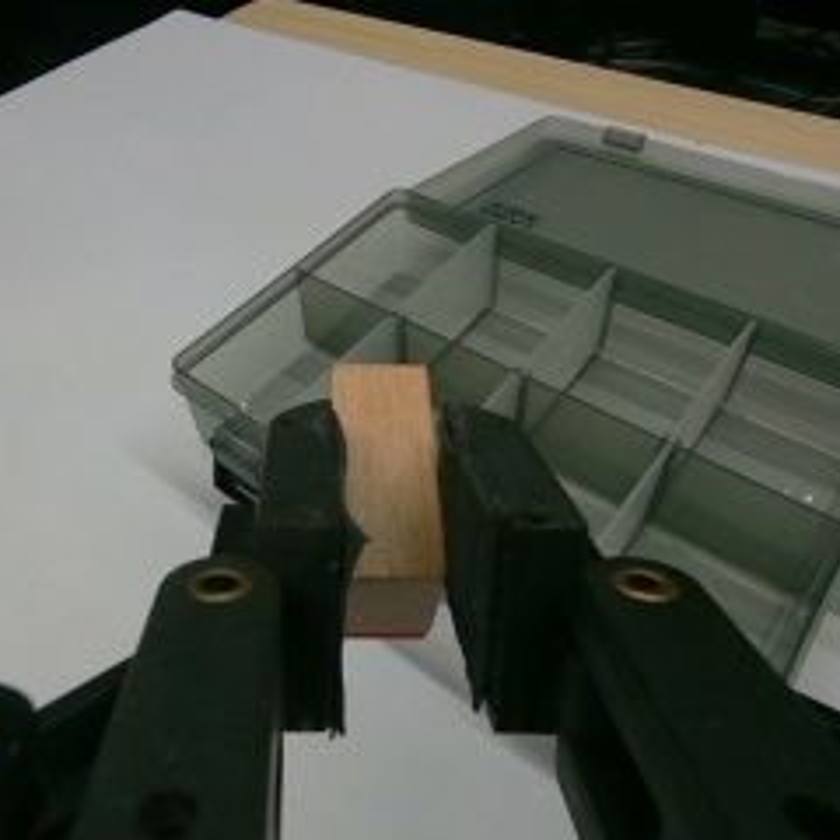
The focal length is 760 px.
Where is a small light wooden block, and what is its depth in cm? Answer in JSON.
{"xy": [379, 393], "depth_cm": 9.5}
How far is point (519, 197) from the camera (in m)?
0.349
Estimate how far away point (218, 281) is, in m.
0.352
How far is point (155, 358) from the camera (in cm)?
32.1
